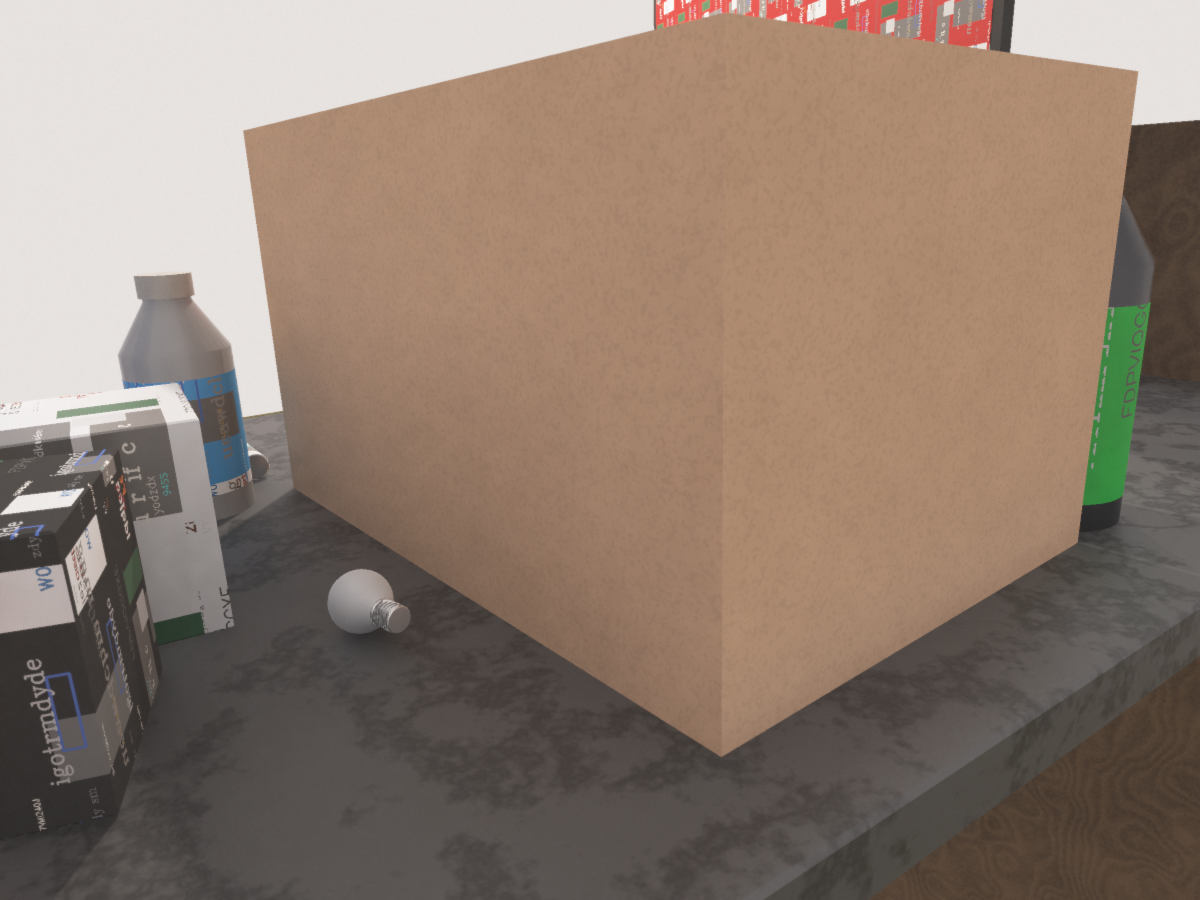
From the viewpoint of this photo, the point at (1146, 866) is 0.89 metres away.
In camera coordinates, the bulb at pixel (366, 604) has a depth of 0.36 metres.
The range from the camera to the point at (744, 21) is 0.22 metres.
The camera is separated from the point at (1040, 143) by 0.33 metres.
